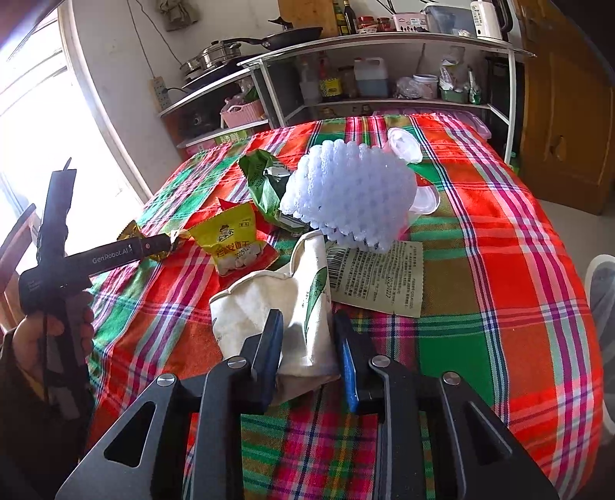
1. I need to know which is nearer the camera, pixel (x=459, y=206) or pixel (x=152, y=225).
Pixel (x=459, y=206).
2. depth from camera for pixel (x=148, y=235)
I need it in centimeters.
Approx. 28.2 cm.
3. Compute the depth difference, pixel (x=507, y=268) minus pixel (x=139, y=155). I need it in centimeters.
Approx. -86.0 cm.
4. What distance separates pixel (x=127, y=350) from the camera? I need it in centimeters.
Approx. 14.9 cm.
